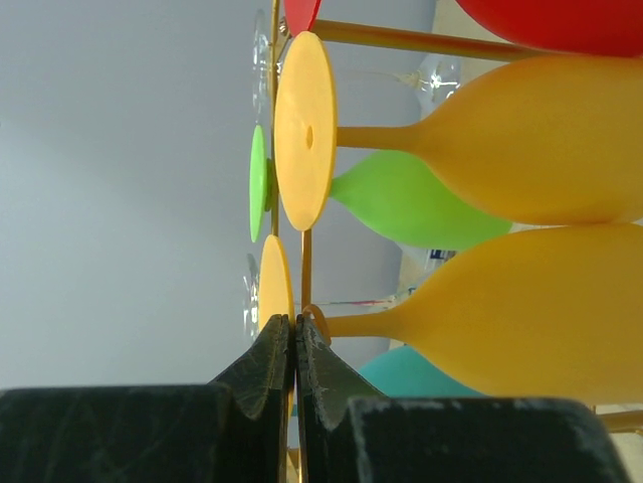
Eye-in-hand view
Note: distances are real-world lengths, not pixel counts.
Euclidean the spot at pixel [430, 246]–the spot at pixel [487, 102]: 135 millimetres.
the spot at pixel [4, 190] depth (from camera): 687 millimetres.
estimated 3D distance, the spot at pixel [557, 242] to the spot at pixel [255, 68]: 641 millimetres.
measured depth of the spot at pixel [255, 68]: 723 millimetres.
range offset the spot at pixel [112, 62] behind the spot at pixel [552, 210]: 476 millimetres.
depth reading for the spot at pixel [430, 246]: 310 millimetres.
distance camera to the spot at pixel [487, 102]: 192 millimetres.
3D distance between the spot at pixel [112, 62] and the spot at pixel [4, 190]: 274 millimetres.
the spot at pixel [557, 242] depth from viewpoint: 189 millimetres.
